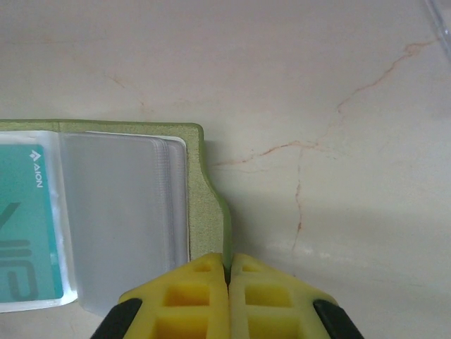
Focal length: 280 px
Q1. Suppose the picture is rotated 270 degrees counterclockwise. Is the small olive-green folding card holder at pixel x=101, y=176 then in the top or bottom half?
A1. top

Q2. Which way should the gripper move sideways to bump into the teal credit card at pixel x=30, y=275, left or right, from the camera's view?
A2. left

